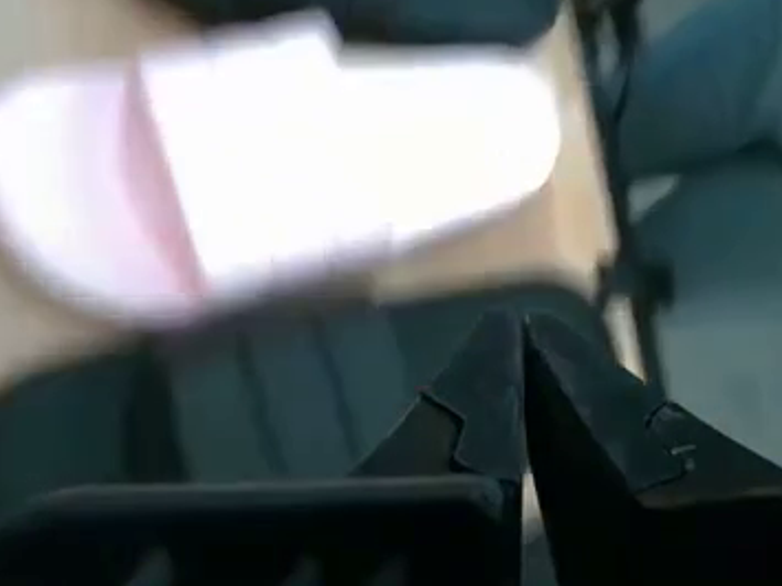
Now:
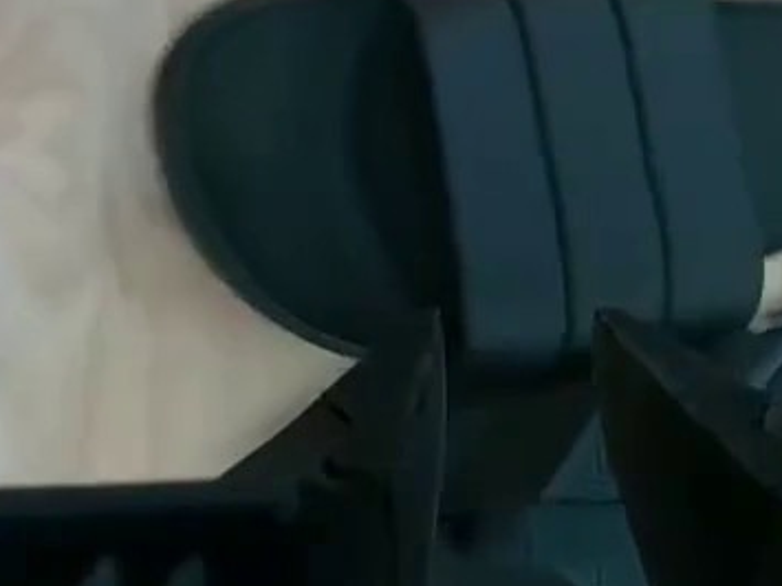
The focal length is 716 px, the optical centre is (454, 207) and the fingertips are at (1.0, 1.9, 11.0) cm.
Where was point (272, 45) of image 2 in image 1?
[43, 405]
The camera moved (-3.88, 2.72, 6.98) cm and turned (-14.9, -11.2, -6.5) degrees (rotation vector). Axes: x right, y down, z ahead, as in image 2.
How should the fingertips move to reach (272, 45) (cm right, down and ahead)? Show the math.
In image 1: (43, 405)
Lens distortion: small
With the camera's turn undone = (43, 405) rotated by (14.9, 11.2, 6.5) degrees = (214, 171)
Parallax in y = 171 - 45 = 126 px
Pixels from centre = 171 - 207 = -36 px
Depth = (focal length × move down - pixels from centre × move ahead) / parallax = (716 × 2.72 - (-36) × 6.98) / 126 = (1947.52 - (-251.28)) / 126 = 2198.8 / 126 = 17.5 cm
Right of the camera = (x - centre x) × depth / focal length = (272 - 454) × 17.5 / 716 = -4.4 cm
Down from the camera = (y - centre y) × depth / focal length = (45 - 207) × 17.5 / 716 = -4.0 cm
Offset = (right, down, depth) - fingertips = (-4.4, -4.0, 17.5) - (1.0, 1.9, 11.0) = (-5.4, -5.9, 6.5) cm
If I closed now, would that point be between the fingertips? no
